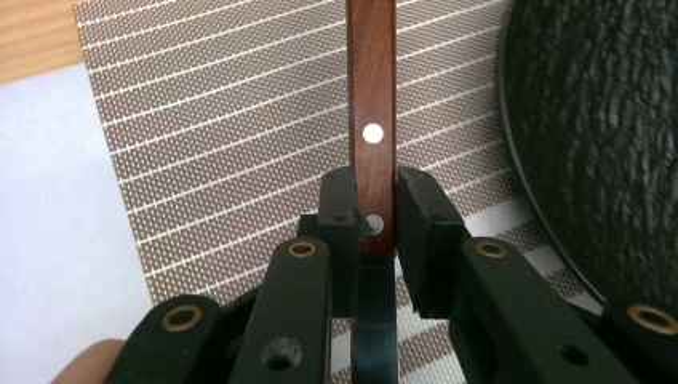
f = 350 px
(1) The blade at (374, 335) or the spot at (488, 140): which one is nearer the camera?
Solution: The nearer to the camera, of the blade at (374, 335) and the spot at (488, 140), is the blade at (374, 335).
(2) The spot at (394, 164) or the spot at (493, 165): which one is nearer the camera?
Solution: The nearer to the camera, of the spot at (394, 164) and the spot at (493, 165), is the spot at (394, 164).
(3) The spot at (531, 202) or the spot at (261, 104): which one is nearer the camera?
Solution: The nearer to the camera, of the spot at (531, 202) and the spot at (261, 104), is the spot at (531, 202).
